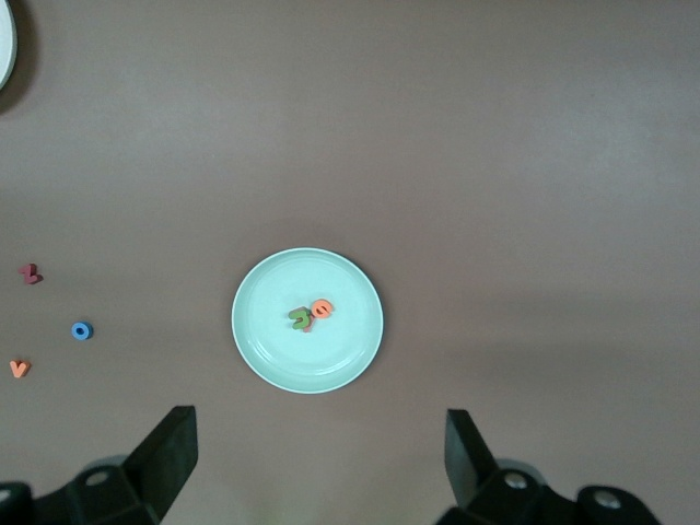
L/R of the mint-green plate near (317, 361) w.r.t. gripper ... left
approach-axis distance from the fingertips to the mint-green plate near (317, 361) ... 411 mm
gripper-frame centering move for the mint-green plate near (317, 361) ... left: 34 mm, down: 123 mm
